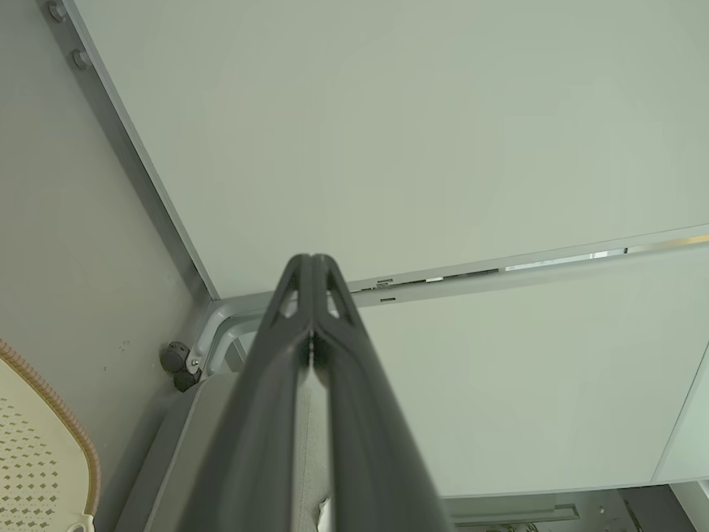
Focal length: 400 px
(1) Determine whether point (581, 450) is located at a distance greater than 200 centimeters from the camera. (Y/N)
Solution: N
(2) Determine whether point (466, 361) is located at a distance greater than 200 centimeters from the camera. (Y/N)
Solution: N
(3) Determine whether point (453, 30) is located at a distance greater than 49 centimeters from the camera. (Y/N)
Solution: Y
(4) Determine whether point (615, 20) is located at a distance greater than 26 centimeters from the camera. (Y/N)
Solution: Y
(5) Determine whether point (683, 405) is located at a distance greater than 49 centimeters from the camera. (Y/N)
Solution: Y
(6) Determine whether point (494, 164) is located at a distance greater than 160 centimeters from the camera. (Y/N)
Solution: N
